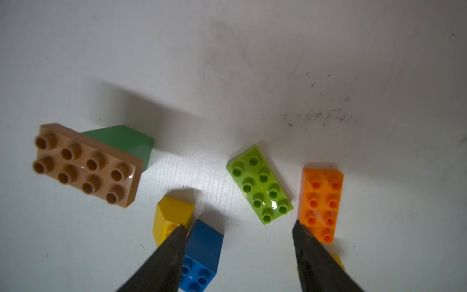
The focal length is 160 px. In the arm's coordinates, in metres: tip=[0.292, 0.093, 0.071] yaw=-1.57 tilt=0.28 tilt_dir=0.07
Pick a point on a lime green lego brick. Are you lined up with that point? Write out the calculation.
Lime green lego brick: at (248, 168)
Going straight down, the gripper lands at: (238, 186)
Gap right in the picture ≈ 0.009 m
Gap up in the picture ≈ 0.021 m
Picture right, in the arm's axes = (cos(yaw), sin(yaw)) = (cos(-1.57), sin(-1.57)) = (0.001, -1.000)
Picture up, in the arm's axes = (-sin(yaw), cos(yaw)) = (1.000, 0.001)
Move = gap right × picture right + gap up × picture up = 0.009 × (0.001, -1.000) + 0.021 × (1.000, 0.001) = (0.021, -0.009) m
Goal = tip + move = (0.292, 0.093) + (0.021, -0.009) = (0.313, 0.084) m
Length of the move = √(0.021² + (-0.009)²) = 0.023 m
Lined up (within 0.02 m)? 0.023 ≥ 0.02, so no
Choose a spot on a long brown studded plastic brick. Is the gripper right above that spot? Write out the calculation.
Long brown studded plastic brick: at (86, 164)
Going straight down, the gripper lands at: (238, 186)
Gap right in the picture ≈ -0.093 m
Gap up in the picture ≈ 0.036 m
Picture right, in the arm's axes = (cos(yaw), sin(yaw)) = (cos(-1.57), sin(-1.57)) = (0.001, -1.000)
Picture up, in the arm's axes = (-sin(yaw), cos(yaw)) = (1.000, 0.001)
Move = gap right × picture right + gap up × picture up = -0.093 × (0.001, -1.000) + 0.036 × (1.000, 0.001) = (0.036, 0.093) m
Goal = tip + move = (0.292, 0.093) + (0.036, 0.093) = (0.328, 0.186) m
Length of the move = √(0.036² + 0.093²) = 0.100 m
Lined up (within 0.02 m)? 0.100 ≥ 0.02, so no
